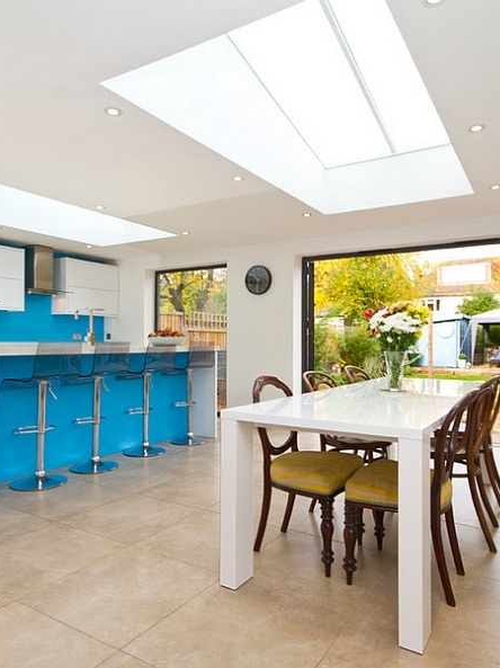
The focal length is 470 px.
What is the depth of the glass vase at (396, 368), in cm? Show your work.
Edge pixels: (395, 350), (395, 391)
Physical size ~ 25.6 cm
Size in the image = 391 - 350 = 41 px
Depth = focal length * physical size / size in the image = 470 * 25.6 / 41 = 293.5 cm
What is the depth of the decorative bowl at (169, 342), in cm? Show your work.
Edge pixels: (148, 341), (186, 341)
Physical size ~ 36.3 cm
Size in the image = 186 - 148 = 38 px
Depth = focal length * physical size / size in the image = 470 * 36.3 / 38 = 449.0 cm
